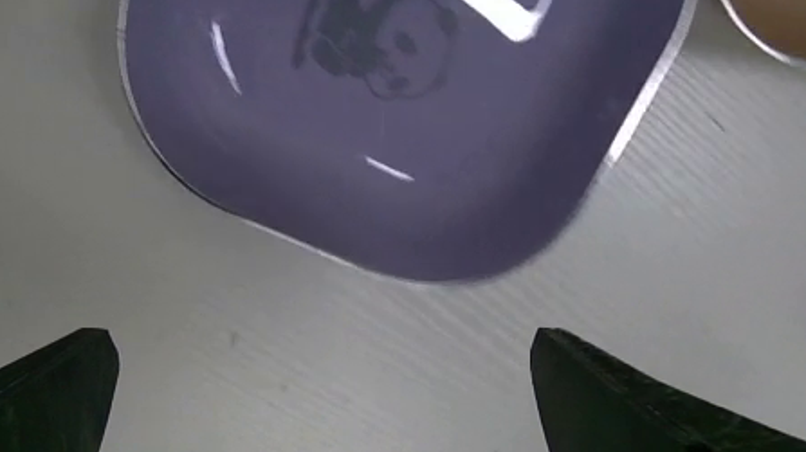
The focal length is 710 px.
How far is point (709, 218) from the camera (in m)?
0.254
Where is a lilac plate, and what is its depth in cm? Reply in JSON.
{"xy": [397, 31], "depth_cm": 22.1}
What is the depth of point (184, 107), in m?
0.213
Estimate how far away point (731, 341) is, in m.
0.272
